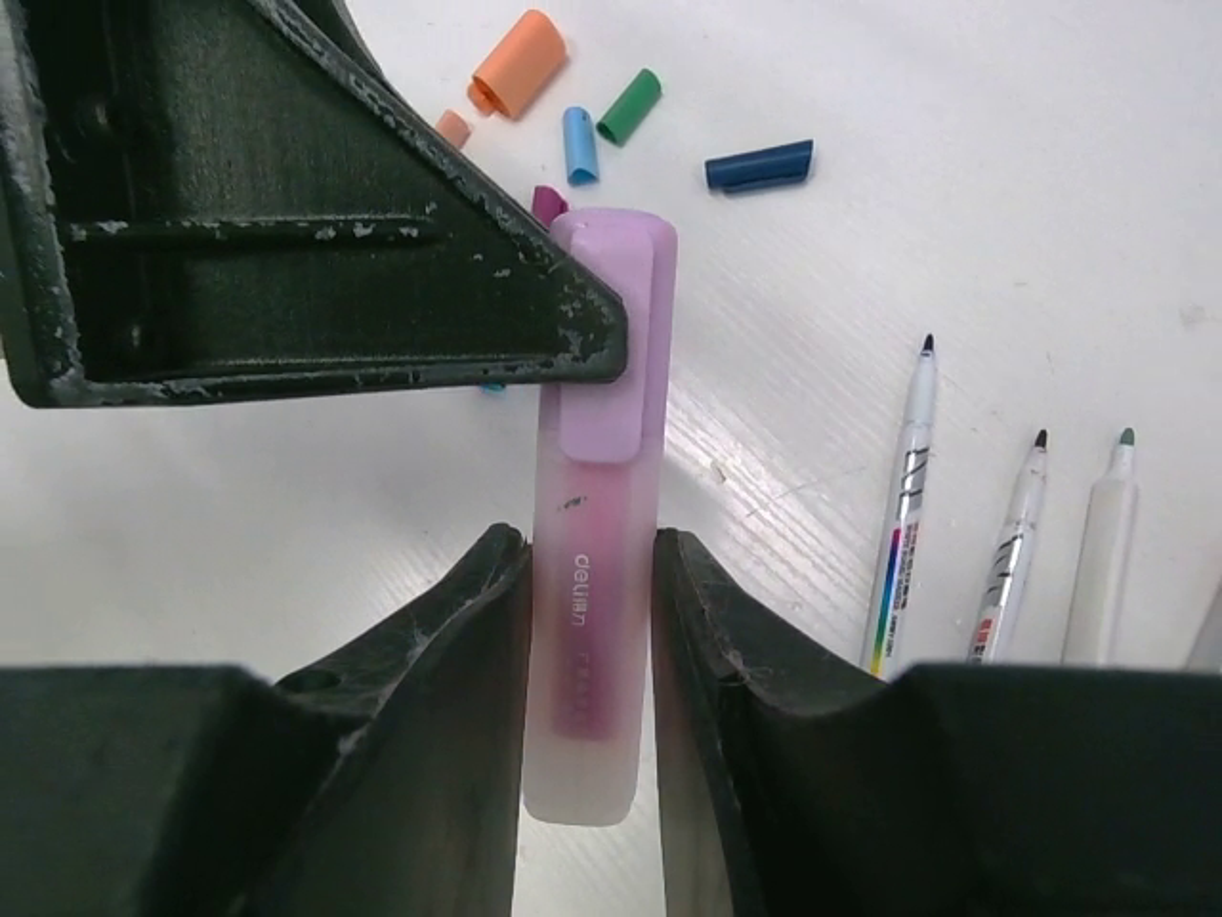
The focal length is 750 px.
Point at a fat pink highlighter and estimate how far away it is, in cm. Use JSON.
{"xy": [600, 430], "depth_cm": 13.2}
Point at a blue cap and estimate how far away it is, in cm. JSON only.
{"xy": [774, 167], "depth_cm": 28.6}
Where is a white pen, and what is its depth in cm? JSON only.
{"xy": [1016, 543], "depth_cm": 24.5}
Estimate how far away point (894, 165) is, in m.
0.29
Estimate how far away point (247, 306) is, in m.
0.11
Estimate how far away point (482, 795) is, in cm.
8.5
